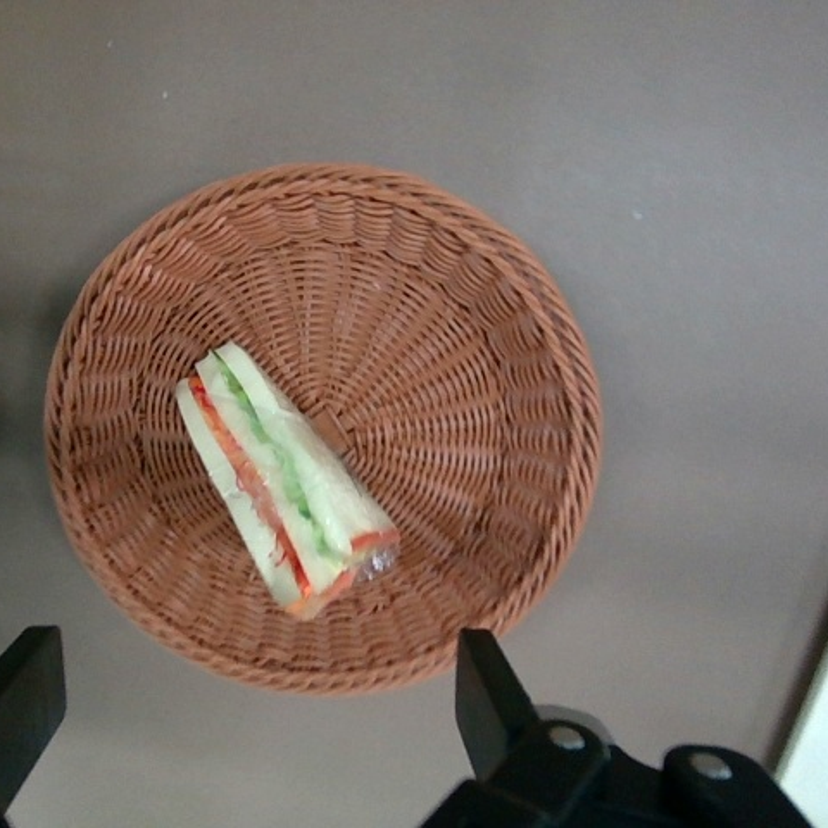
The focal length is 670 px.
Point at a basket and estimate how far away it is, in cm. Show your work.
Position in the image: (407, 323)
Endpoints: (45, 428), (599, 428)
Size in pixels = 599 - 45 = 554 px
True size ≈ 29.0 cm
Distance from the camera = focal length · true size / size in pixels = 670 · 29.0 / 554 = 35.1 cm
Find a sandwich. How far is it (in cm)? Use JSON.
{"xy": [313, 530], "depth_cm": 30.1}
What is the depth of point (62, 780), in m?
0.485
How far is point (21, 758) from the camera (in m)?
0.126
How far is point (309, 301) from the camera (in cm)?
37.1
